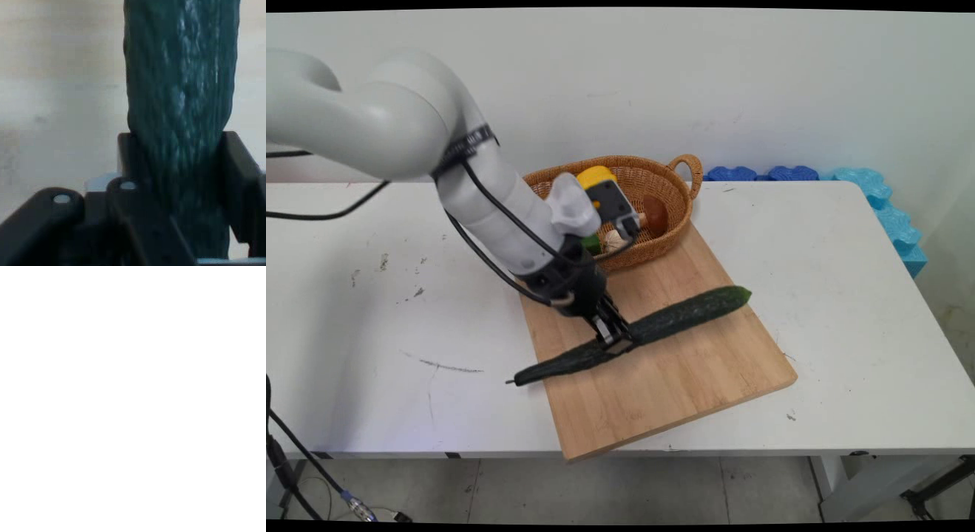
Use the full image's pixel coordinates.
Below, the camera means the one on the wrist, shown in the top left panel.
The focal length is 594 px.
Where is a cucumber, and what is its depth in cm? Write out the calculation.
Location: (186, 50)
Opposite edges: (124, 55), (235, 60)
Span in pixels = sqrt((235 - 124)**2 + (60 - 55)**2) = 111 px
Actual span ~ 3.3 cm
Depth = focal length * actual span / span in pixels = 594 * 3.3 / 111 = 17.7 cm
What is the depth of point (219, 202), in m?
0.183
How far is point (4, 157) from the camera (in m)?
0.269
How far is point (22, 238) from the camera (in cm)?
12.6
